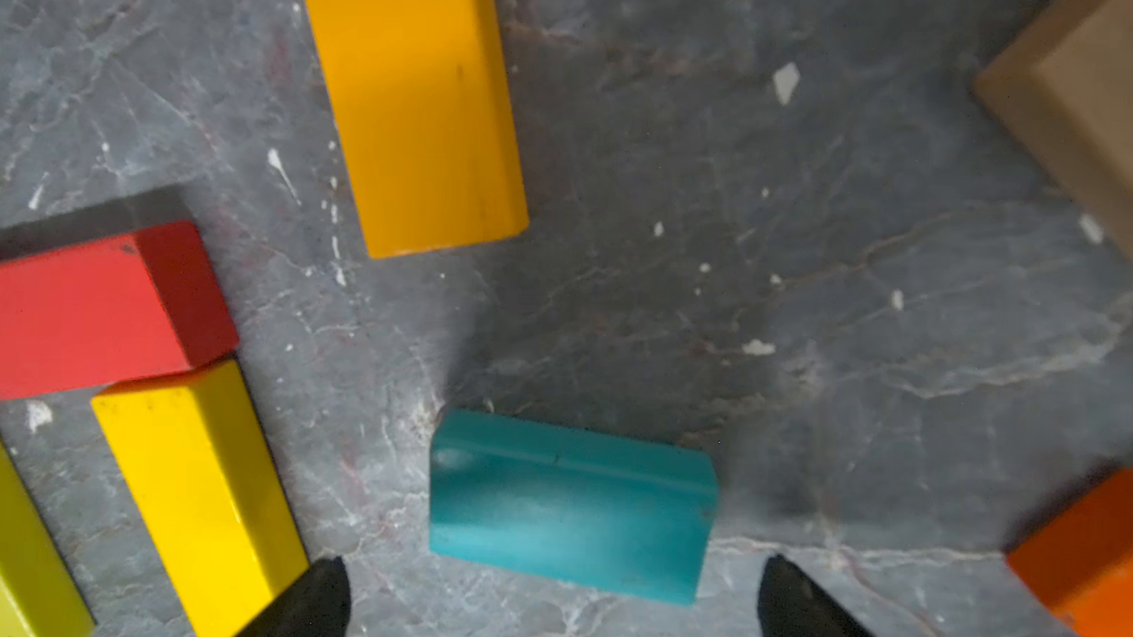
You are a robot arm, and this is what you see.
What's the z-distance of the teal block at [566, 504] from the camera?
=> 10.1 cm
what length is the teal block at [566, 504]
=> 6.0 cm
